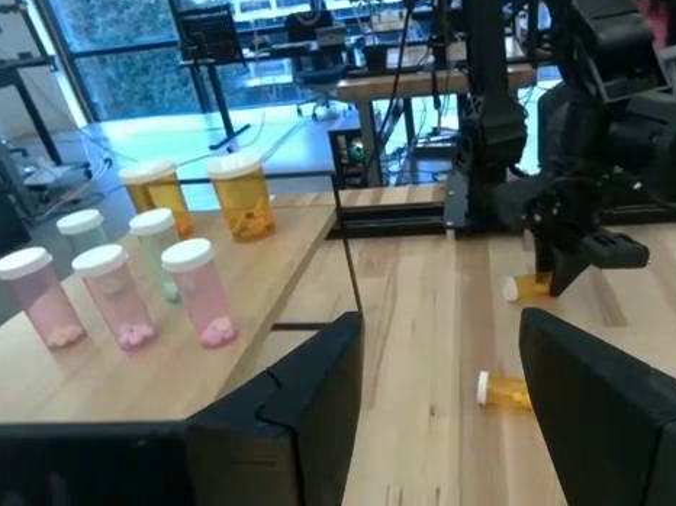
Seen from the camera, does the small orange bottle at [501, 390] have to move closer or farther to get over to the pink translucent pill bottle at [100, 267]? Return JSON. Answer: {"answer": "closer"}
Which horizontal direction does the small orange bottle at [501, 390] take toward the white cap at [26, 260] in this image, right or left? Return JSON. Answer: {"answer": "left"}
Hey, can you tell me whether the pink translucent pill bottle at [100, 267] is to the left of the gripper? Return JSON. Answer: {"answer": true}
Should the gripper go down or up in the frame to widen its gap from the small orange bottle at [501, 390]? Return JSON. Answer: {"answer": "up"}
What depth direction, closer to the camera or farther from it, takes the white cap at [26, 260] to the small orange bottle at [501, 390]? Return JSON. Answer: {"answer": "farther"}
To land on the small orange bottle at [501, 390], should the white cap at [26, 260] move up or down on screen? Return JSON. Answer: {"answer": "down"}
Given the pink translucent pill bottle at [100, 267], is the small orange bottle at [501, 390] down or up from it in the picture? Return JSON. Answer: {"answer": "down"}
